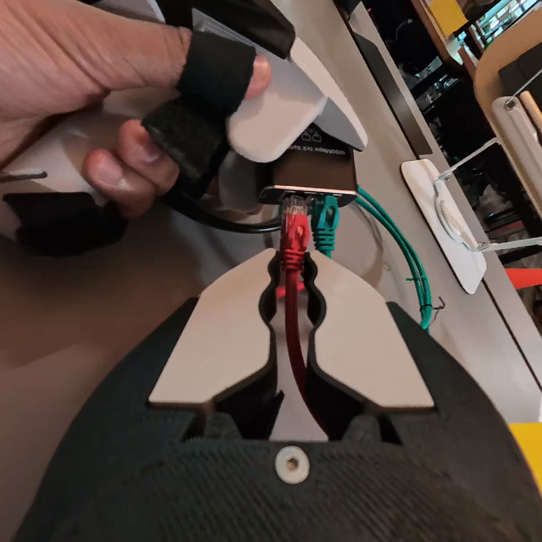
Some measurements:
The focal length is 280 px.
(1) Let me know the depth of pixel (405,418). Give it in millimeters.
Solution: 60 mm
(2) Let me know the depth of pixel (304,242). Give it in millimeters.
Solution: 134 mm
(3) Let me know the depth of pixel (238,345). Give it in millimeters.
Solution: 80 mm
(4) Let me know the depth of pixel (37,189). Give it in millimeters.
Solution: 102 mm
(5) Let me know the depth of pixel (484,425). Give it in millimeters.
Solution: 58 mm
(6) Let me know the depth of pixel (472,168). Give it in millimeters.
Solution: 2021 mm
